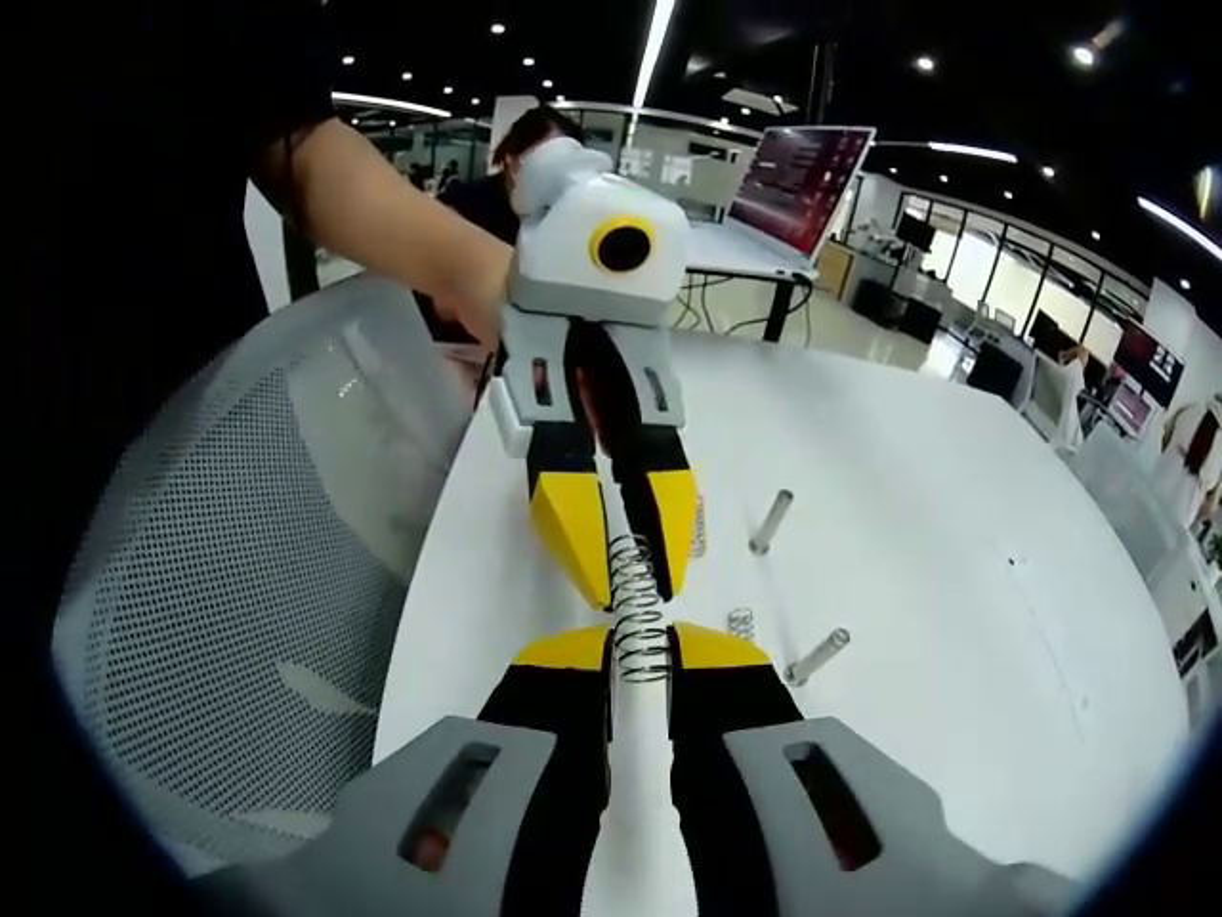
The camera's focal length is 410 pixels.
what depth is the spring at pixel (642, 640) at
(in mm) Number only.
115
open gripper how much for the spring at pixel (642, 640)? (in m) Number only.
0.015
